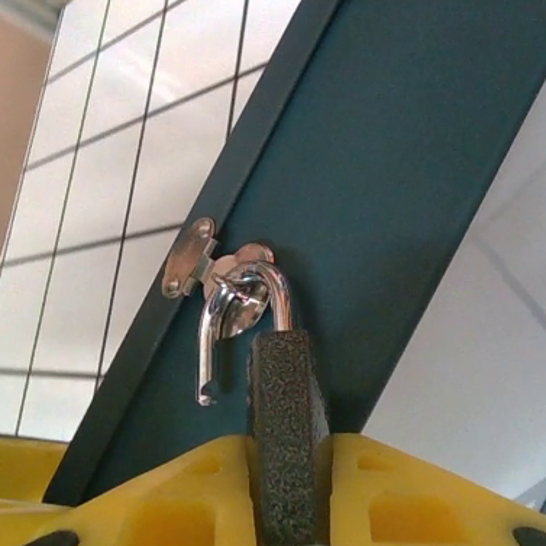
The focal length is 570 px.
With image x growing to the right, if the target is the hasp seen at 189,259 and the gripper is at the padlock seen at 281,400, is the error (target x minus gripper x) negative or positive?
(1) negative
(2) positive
(1)
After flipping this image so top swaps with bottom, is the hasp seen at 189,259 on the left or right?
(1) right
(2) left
(2)
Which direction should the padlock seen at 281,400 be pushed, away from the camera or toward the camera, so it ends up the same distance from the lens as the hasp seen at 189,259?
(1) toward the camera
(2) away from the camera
(2)
